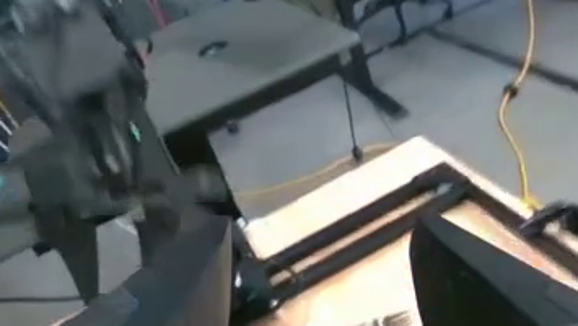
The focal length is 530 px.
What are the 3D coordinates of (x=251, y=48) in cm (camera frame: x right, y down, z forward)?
(-8.1, -24.4, 111.5)

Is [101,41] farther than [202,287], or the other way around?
[101,41]

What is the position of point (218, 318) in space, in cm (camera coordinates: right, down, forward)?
(-1.2, 2.6, 9.1)

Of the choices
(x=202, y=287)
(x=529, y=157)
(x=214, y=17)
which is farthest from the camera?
(x=529, y=157)

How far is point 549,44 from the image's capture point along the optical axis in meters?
2.680

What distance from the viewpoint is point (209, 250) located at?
0.085 metres

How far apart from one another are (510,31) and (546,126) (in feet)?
3.090

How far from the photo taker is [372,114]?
2.658 metres

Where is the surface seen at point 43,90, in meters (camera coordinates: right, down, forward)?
(-0.164, -0.048, 0.345)

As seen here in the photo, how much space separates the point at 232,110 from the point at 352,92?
80.17 inches

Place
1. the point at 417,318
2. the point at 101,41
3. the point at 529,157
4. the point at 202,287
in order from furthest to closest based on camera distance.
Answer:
the point at 529,157
the point at 417,318
the point at 101,41
the point at 202,287

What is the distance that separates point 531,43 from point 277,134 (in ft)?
4.578

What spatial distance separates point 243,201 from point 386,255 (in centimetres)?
169.3

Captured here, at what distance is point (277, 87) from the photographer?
976 millimetres

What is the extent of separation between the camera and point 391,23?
3.433 m

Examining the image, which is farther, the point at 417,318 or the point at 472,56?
the point at 472,56

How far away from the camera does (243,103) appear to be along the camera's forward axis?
95.9 cm

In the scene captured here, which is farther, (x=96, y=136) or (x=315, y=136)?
(x=315, y=136)

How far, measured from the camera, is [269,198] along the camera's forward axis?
7.680 feet

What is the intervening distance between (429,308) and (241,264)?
65.5 cm

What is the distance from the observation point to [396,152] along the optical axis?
89.4cm

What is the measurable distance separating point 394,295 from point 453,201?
6.66 inches

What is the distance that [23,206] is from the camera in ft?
1.358
